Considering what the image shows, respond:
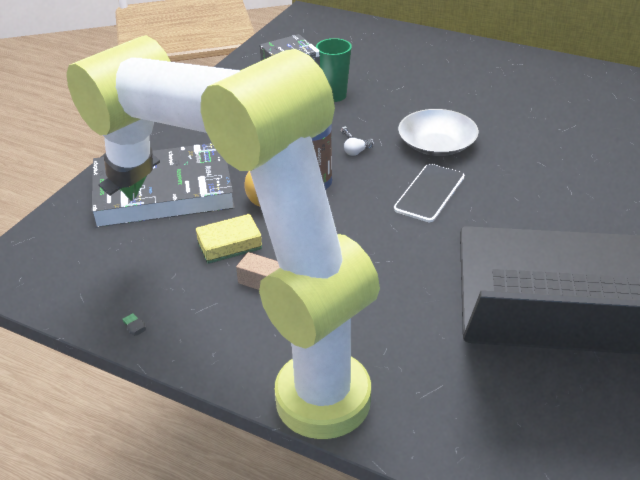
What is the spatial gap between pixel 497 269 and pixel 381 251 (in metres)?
0.176

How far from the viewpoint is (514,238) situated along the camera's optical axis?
1.244 metres

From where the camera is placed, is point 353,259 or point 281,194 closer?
point 281,194

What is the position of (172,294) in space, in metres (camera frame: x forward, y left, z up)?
(1.185, 0.214, -0.079)

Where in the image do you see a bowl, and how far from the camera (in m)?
[438,131], 1.494 m

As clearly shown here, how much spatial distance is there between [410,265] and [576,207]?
30.9 centimetres

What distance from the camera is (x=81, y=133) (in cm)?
306.7

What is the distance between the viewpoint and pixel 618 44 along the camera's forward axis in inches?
65.36

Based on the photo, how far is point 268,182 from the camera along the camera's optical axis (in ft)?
2.667

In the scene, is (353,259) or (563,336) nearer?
(353,259)

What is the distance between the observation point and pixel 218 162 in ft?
4.539

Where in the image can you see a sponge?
[229, 238]

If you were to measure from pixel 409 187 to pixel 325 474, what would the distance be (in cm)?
84.6

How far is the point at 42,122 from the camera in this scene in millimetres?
3134

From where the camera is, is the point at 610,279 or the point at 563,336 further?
the point at 610,279

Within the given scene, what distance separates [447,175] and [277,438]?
582 millimetres

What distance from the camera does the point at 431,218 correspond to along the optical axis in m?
1.293

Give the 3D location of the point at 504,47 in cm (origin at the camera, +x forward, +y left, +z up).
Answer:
(174.9, -39.5, 41.2)

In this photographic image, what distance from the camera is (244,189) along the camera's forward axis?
4.522 ft
